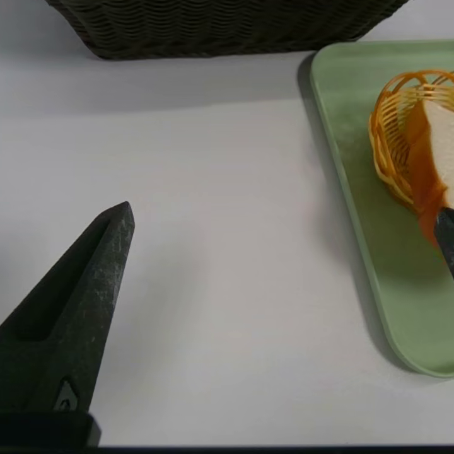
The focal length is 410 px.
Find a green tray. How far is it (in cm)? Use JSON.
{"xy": [420, 308], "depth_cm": 27.0}
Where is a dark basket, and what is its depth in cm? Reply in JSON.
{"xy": [129, 29], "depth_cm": 27.2}
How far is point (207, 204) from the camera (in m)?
0.279
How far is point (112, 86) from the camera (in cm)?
30.4
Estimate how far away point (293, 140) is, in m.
0.309
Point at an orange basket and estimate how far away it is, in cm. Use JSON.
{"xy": [435, 86], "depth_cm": 27.9}
